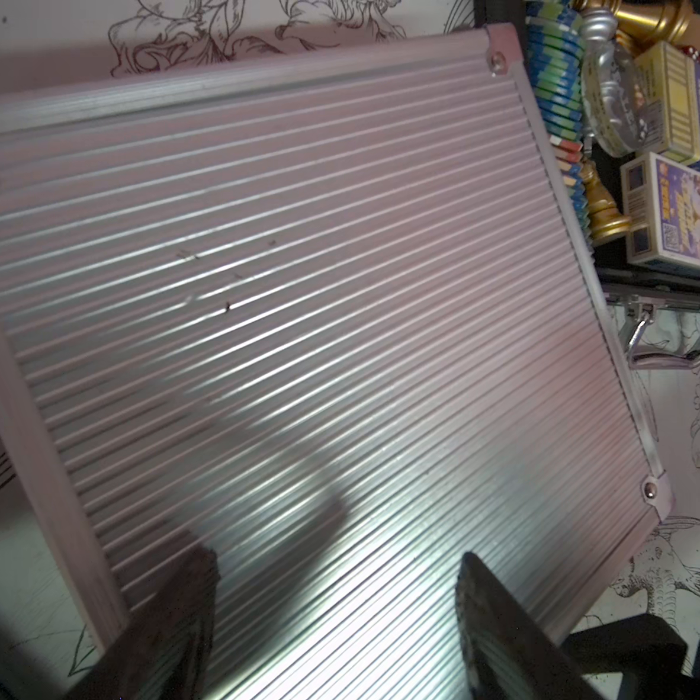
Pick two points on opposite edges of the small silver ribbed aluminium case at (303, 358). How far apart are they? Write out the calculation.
True size ≈ 20.4 cm
Endpoints: (11, 458), (590, 262)
Size in the image = √((590 - 11)² + (458 - 262)²) = 611 px
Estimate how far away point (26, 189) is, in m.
0.091
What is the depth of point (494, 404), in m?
0.141
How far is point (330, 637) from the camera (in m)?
0.108
